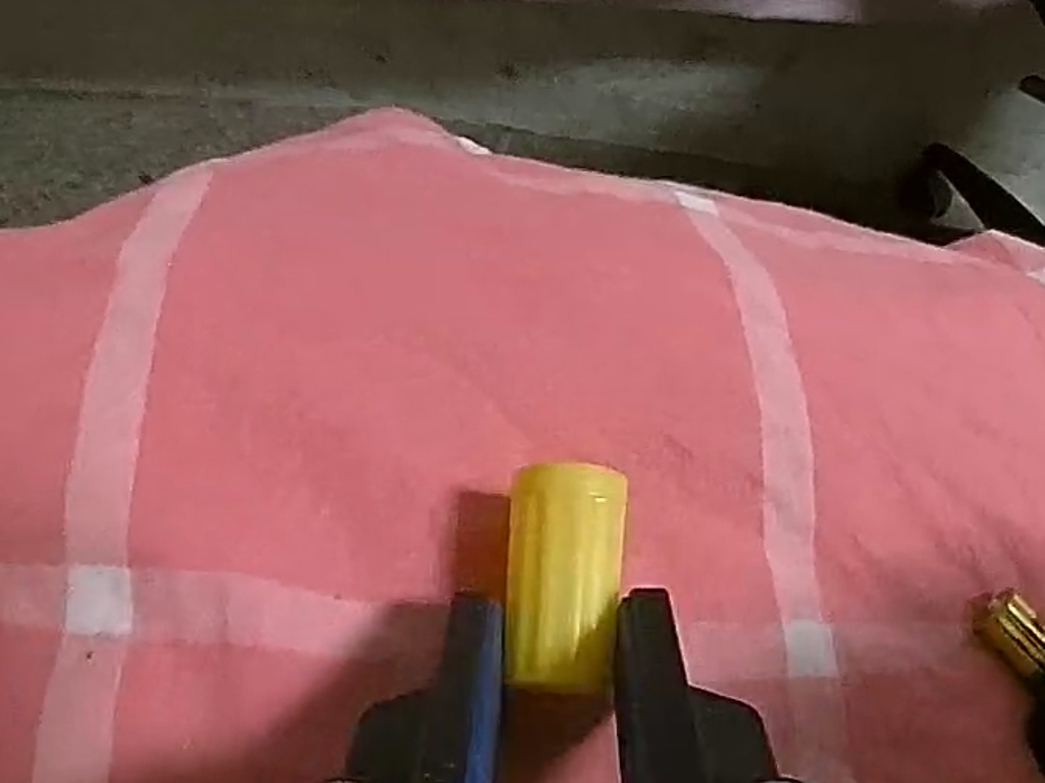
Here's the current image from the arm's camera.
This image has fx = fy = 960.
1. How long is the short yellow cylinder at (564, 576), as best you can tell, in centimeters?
3.0
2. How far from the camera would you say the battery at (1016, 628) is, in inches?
5.9
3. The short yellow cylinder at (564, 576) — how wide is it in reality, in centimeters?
1.5
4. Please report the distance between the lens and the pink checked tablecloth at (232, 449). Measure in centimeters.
13.1
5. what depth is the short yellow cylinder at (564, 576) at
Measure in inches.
4.8
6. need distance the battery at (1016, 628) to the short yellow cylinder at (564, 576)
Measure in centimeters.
8.8
